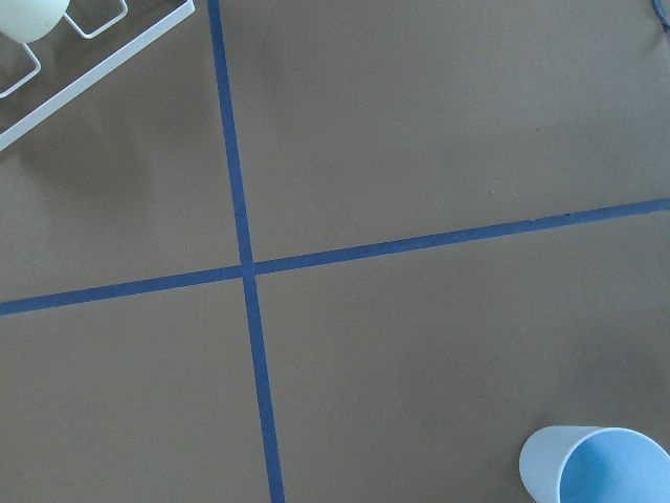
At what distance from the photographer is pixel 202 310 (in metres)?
0.38

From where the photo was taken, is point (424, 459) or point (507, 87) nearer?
point (424, 459)

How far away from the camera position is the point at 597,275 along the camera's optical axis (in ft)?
1.28

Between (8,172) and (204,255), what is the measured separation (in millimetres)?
175

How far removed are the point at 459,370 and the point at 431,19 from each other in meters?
0.30

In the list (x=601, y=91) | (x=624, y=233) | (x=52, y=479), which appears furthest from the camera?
(x=601, y=91)

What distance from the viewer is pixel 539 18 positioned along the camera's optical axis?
17.26 inches

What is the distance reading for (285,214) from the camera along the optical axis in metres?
0.39

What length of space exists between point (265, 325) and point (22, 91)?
0.920ft

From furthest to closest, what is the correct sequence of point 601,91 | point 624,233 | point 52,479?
point 601,91 → point 624,233 → point 52,479

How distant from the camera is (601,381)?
1.228 ft

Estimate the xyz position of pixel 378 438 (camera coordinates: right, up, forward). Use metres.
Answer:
(0.032, -0.137, 0.361)

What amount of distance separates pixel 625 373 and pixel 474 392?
0.12 metres

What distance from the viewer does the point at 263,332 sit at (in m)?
0.37

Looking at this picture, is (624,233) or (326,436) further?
(624,233)

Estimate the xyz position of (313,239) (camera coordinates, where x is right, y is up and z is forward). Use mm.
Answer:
(-18, 12, 390)

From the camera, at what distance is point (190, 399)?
362 mm

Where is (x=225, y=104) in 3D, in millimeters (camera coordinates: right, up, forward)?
(-93, 127, 411)

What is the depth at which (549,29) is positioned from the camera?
43.6 centimetres

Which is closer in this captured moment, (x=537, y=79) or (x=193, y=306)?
(x=193, y=306)

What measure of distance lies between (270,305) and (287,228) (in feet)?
0.20

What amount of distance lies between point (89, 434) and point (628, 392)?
407 millimetres

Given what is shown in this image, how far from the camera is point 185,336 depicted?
371 mm
